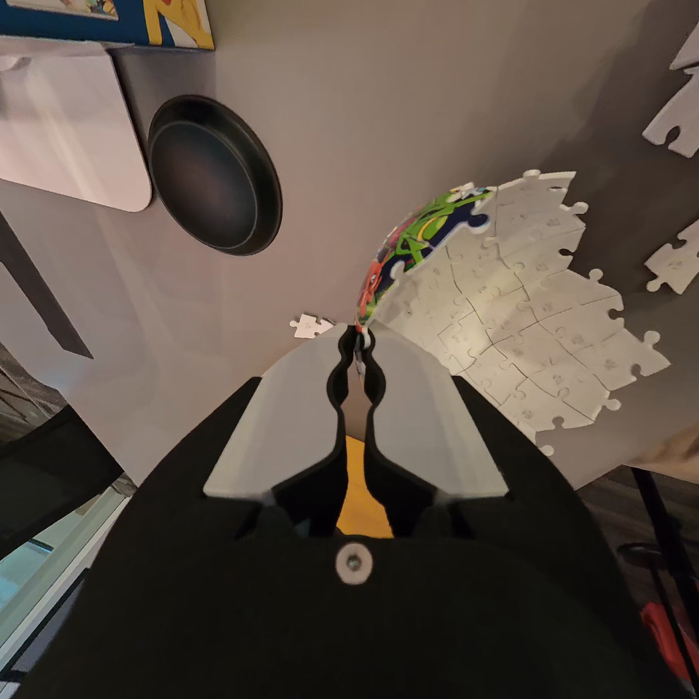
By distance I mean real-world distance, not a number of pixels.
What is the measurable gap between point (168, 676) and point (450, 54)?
0.654ft

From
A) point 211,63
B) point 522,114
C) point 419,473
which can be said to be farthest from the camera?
point 211,63

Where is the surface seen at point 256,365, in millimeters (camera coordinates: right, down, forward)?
(-93, 16, 315)

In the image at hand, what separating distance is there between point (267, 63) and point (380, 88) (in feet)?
0.189

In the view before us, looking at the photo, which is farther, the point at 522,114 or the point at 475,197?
the point at 522,114

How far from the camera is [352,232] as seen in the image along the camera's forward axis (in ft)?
0.634

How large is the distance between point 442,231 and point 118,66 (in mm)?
213

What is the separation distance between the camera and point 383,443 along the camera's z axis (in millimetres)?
73

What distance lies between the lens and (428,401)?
8.5 centimetres

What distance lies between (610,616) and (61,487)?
1360 millimetres

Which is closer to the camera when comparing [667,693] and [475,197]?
[667,693]

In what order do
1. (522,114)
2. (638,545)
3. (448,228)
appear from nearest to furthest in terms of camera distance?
(448,228), (522,114), (638,545)

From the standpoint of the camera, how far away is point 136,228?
246 mm

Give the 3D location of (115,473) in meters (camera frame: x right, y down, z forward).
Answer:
(-0.830, 0.445, 1.124)

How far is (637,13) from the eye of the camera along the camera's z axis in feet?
0.352

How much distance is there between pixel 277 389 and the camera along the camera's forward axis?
0.090 m

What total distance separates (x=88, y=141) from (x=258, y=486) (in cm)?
26.2

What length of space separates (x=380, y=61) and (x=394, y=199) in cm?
5.8

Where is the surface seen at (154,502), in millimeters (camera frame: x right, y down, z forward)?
(-39, 30, 63)

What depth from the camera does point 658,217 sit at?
14.1cm

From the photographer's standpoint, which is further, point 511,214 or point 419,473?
point 511,214

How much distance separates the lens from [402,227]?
0.111 metres

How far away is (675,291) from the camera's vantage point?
6.09 inches
